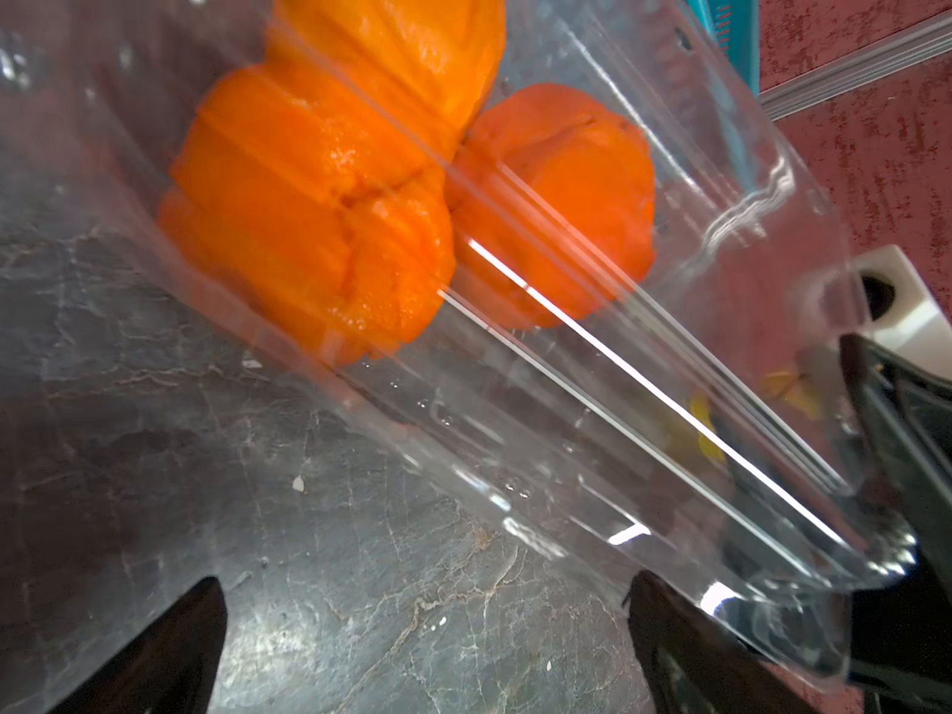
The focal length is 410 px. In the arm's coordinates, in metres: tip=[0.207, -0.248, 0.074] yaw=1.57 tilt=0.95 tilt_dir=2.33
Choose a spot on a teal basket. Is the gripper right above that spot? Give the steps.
Teal basket: pixel (735, 26)
Spot straight below the gripper: (296, 537)
Gap right in the picture ≈ 0.277 m
Gap up in the picture ≈ 0.301 m
Picture right, in the arm's axes = (cos(yaw), sin(yaw)) = (cos(1.57), sin(1.57)) = (0.001, 1.000)
Picture up, in the arm's axes = (-sin(yaw), cos(yaw)) = (-1.000, 0.001)
Move = gap right · picture right + gap up · picture up = 0.277 · (0.001, 1.000) + 0.301 · (-1.000, 0.001) = (-0.301, 0.277) m
Target = tip + move = (0.207, -0.248) + (-0.301, 0.277) = (-0.094, 0.029) m
Distance to move = √((-0.301)² + 0.277²) = 0.409 m
Lined up (within 0.02 m)? 0.409 ≥ 0.02, so no
